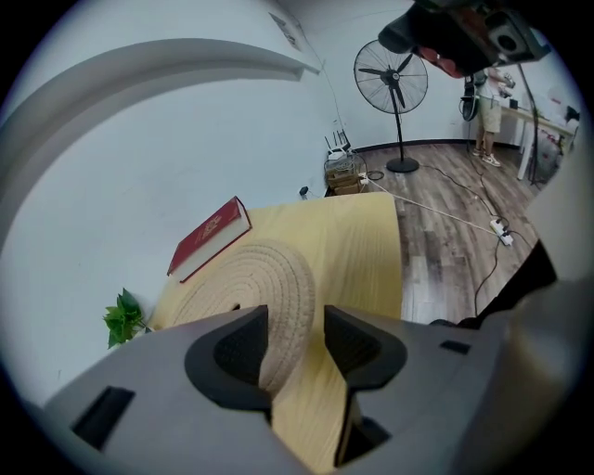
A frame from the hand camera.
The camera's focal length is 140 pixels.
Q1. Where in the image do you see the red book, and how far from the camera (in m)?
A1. (209,236), 0.326 m

